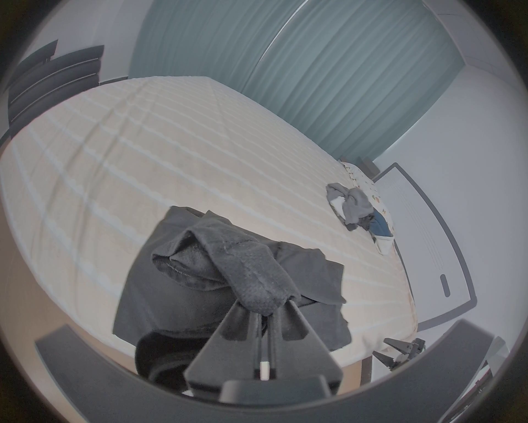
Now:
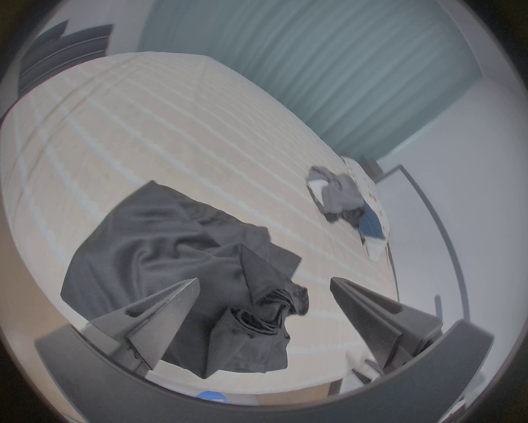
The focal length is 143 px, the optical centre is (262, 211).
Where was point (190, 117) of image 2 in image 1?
[235, 157]
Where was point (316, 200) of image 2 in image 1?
[338, 214]
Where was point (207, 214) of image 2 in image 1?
[290, 249]
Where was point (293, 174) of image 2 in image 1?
[318, 195]
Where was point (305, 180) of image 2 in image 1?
[327, 198]
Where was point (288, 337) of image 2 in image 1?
[346, 321]
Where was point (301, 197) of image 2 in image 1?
[329, 216]
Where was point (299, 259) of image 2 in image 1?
[343, 266]
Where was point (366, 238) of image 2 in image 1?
[377, 237]
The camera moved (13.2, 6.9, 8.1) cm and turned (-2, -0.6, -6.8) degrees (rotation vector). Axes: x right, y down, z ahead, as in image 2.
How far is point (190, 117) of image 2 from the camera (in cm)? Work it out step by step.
In image 1: (235, 157)
Lens distortion: too large to triangulate
Depth by eye ≈ 30.6 cm
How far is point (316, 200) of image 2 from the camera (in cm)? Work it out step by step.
In image 1: (338, 214)
Lens distortion: too large to triangulate
Depth by eye ≈ 45.6 cm
